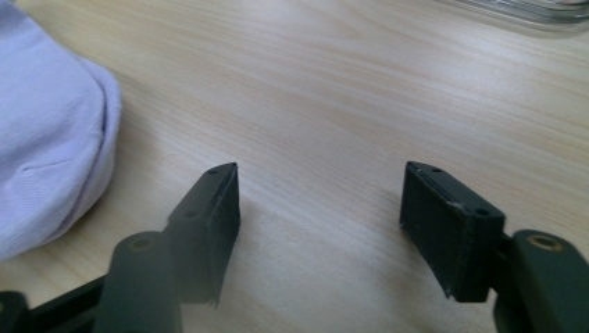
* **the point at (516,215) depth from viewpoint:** 10.8 cm
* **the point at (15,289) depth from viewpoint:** 10.0 cm
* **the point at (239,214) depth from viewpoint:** 10.8 cm
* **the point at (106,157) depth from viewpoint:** 11.0 cm
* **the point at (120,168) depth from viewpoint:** 11.9 cm
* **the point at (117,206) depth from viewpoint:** 11.2 cm
